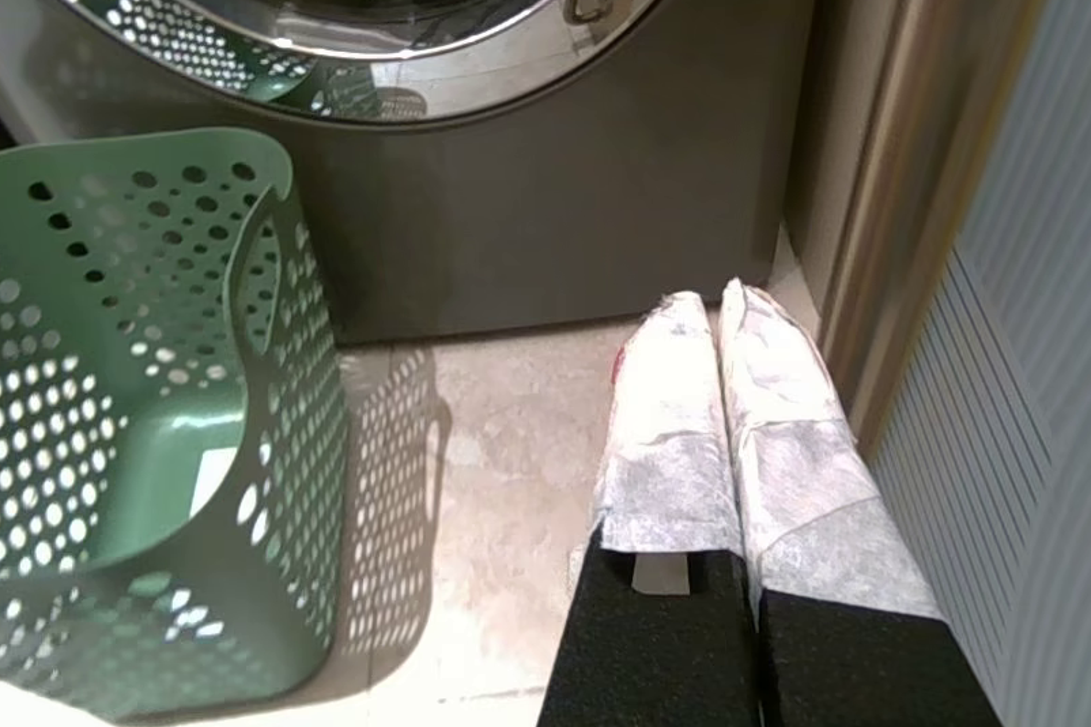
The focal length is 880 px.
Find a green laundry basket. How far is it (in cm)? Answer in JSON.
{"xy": [108, 308], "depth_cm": 79.1}
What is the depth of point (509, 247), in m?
0.854
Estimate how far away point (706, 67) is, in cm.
73.7
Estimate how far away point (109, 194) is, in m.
0.717
